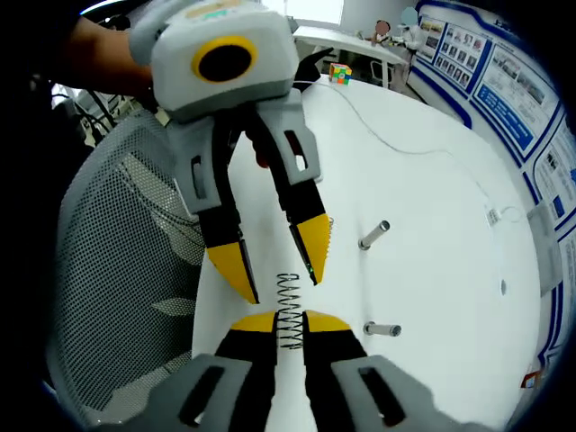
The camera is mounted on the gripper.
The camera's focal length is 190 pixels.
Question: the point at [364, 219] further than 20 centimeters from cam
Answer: Yes.

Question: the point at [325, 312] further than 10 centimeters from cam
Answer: Yes.

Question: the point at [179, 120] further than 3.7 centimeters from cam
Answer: Yes.

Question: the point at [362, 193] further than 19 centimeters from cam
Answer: Yes.

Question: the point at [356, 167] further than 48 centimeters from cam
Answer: No.

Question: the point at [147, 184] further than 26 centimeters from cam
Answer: No.

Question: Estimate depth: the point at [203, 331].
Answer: 17.1 centimeters.

